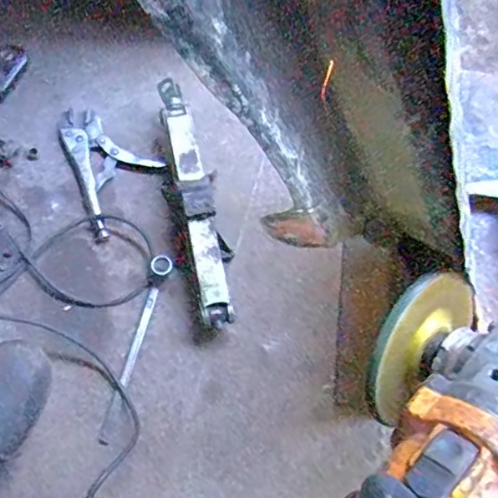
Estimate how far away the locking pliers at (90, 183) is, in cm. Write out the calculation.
Edge pixels: (71, 108), (147, 168)
Physical size across the line of sight ≈ 14.3 cm
Size in the image = √((147 - 71)² + (168 - 108)²) = 97 px
Focal length ≈ 550 px
Depth = focal length · physical size / size in the image = 550 · 14.3 / 97 = 81.1 cm
